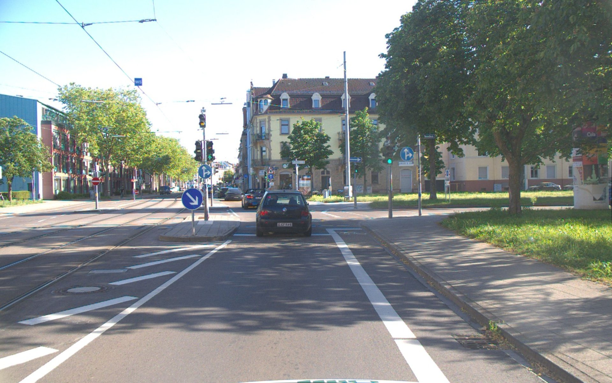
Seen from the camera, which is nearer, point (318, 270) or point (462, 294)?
point (462, 294)

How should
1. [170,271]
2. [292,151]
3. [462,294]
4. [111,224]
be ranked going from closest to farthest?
[462,294]
[170,271]
[111,224]
[292,151]

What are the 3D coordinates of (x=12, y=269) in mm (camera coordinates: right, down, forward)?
(-5707, 1472, 9854)

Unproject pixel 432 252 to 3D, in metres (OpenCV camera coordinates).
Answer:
(2.58, 1.30, 10.98)

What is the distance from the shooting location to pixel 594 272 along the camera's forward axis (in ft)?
25.5

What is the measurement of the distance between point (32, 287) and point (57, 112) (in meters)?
80.6

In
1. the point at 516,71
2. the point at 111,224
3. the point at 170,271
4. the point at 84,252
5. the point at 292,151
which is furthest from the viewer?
the point at 292,151

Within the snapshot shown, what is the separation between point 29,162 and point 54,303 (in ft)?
189

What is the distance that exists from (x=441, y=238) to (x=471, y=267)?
443 centimetres

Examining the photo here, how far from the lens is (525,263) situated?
29.7ft

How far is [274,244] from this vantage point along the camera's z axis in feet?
44.4

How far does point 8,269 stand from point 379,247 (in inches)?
321

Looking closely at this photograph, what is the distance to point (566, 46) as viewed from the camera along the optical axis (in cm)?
847

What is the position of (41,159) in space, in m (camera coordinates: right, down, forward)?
(-30.53, -3.15, 58.39)

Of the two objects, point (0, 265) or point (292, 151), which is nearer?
point (0, 265)

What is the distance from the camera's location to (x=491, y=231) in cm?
1334

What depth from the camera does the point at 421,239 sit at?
13529 mm

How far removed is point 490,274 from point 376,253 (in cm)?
381

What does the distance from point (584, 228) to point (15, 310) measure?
13.1 meters

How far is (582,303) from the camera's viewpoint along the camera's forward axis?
6.27 m

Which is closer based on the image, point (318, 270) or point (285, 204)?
point (318, 270)

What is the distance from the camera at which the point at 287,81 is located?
7747cm

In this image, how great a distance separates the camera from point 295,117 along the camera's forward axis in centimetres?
7418
